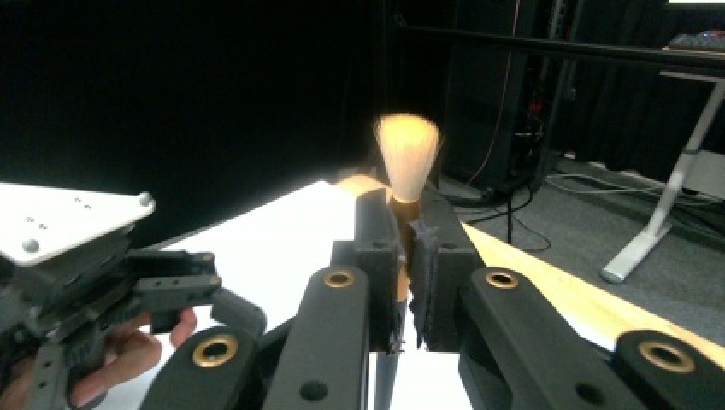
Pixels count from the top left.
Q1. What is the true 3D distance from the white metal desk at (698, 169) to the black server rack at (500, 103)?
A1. 71.4cm.

